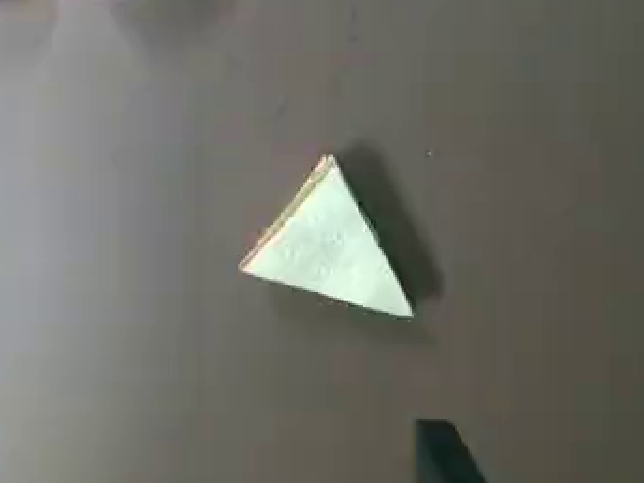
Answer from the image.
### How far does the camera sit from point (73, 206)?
614 mm.

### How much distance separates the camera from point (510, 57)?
624 mm.

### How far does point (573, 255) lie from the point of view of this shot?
658 mm.

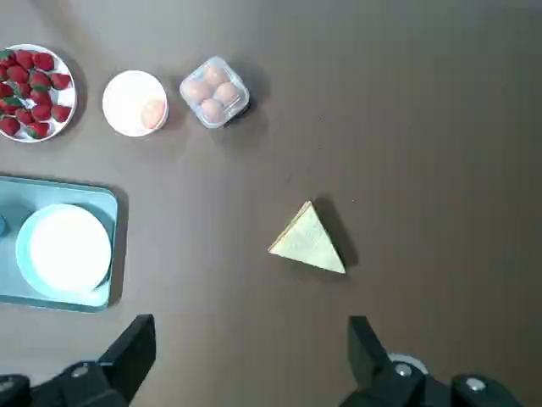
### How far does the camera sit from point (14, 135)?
627 mm.

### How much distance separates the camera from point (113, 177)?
639 mm.

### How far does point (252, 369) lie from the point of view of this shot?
658 mm.

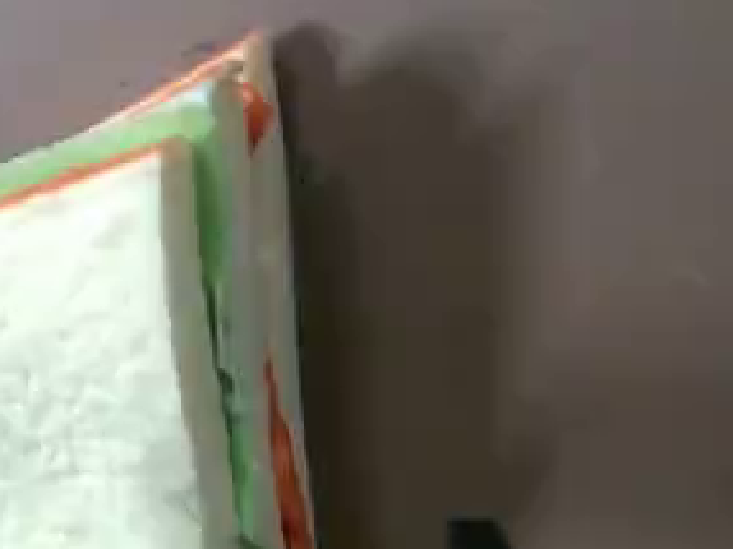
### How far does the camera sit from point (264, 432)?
173 mm.

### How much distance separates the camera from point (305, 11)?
168 mm.

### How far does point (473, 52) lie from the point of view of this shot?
161 mm.

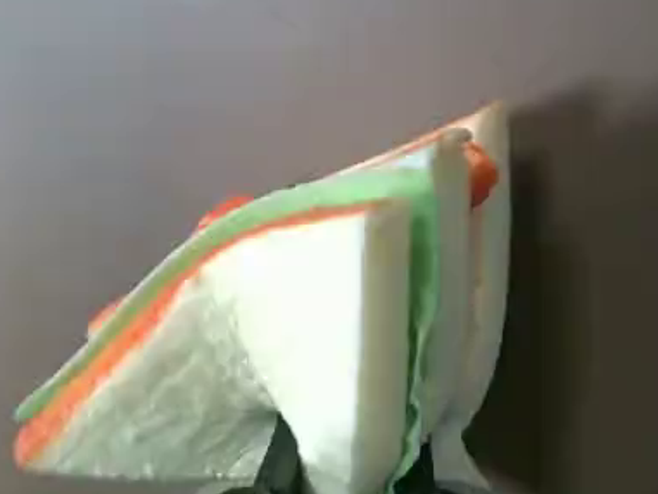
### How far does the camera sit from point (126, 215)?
234 mm.

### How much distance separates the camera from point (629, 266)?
138 mm.

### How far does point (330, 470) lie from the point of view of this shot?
122 mm.

